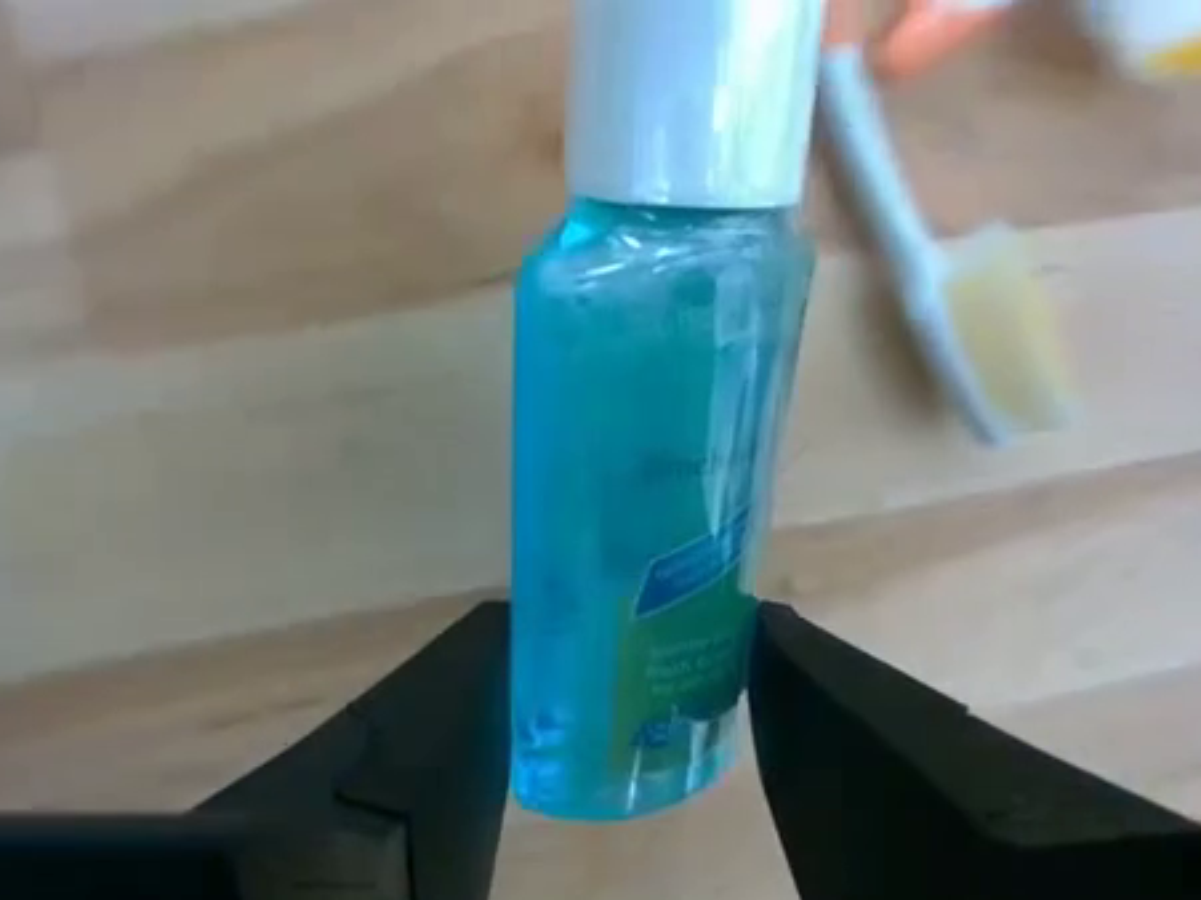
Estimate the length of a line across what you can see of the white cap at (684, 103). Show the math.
Physical span: about 2.3 cm
Opposite edges: (571, 103), (813, 103)
Apparent span = 813 - 571 = 242 px
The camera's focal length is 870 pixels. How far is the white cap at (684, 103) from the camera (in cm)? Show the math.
Distance from the camera = focal length * physical span / apparent span = 870 * 2.3 / 242 = 8.3 cm
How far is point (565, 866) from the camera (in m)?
0.16
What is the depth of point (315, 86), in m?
0.11
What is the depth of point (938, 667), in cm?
15.9
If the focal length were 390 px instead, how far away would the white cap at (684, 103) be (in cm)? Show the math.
Distance from the camera = focal length * physical span / apparent span = 390 * 2.3 / 242 = 3.7 cm
